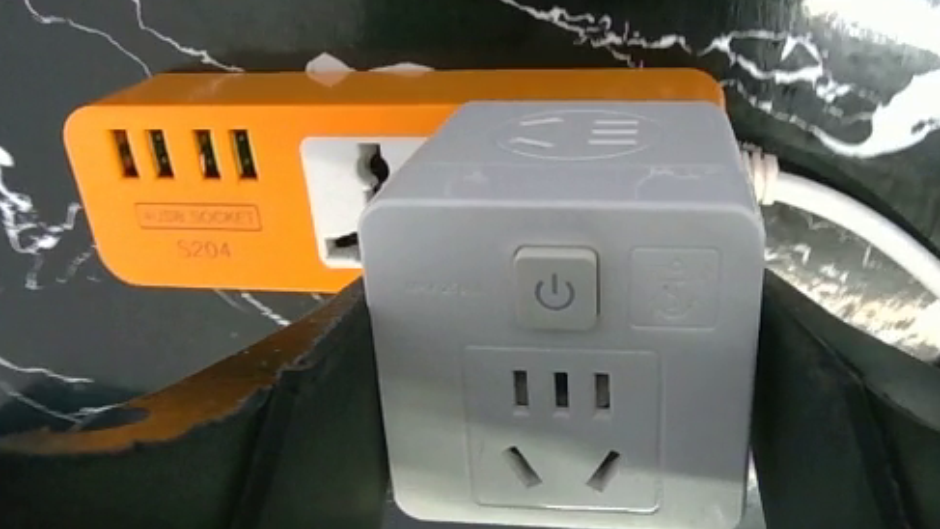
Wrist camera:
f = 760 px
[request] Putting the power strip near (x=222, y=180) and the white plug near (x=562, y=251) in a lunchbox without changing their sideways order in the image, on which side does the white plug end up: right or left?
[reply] right
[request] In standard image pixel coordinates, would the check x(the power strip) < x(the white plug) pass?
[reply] yes
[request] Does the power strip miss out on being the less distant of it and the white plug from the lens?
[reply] yes
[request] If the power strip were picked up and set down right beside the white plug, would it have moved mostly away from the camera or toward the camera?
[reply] toward the camera
